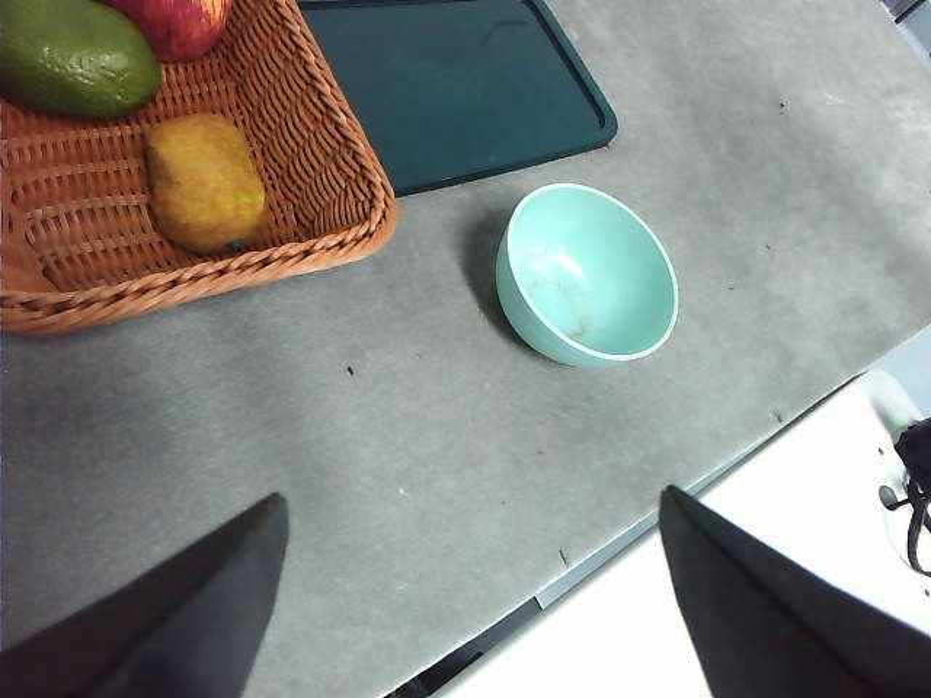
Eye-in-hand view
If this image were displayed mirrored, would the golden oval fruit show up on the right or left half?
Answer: right
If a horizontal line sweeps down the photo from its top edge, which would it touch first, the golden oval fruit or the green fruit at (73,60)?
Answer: the green fruit
